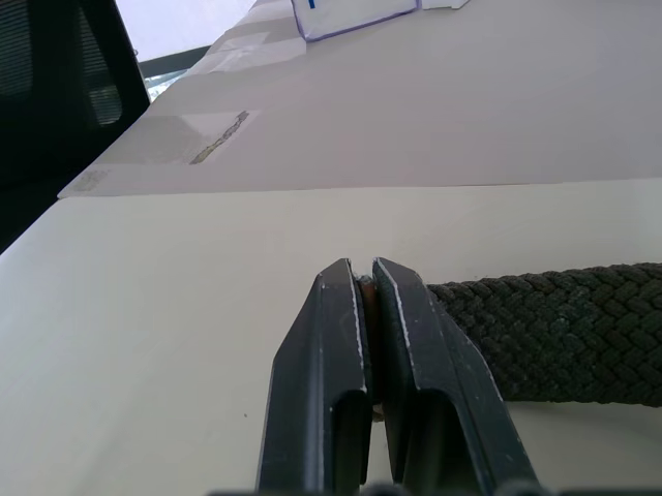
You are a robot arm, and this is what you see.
If I drew a straight line from point [292, 122] to point [411, 24], how long would it be in inches?

About 5.3 in

If I drew a straight line from point [106, 162] to point [574, 341], how long would it be in inches?

About 11.4 in

If I drew a straight line from point [351, 286] to point [250, 197], how long would it be in inches?

About 5.1 in

From the camera, how far is point [411, 24] in inches?

About 11.6 in

What's the camera's distance to point [512, 313] in inches?

About 3.9 in

How far does point [250, 197] lie from the point of view of this shot in inches?

About 7.6 in

